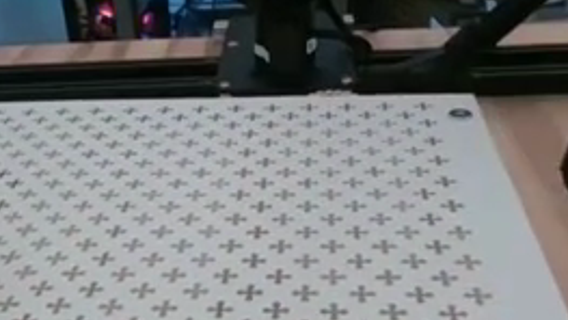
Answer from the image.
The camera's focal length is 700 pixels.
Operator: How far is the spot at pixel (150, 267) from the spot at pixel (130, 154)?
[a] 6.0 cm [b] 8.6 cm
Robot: b
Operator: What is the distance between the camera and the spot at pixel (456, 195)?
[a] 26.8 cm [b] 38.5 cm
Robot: a
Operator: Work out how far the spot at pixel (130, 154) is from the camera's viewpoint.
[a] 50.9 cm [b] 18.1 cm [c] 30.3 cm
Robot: c
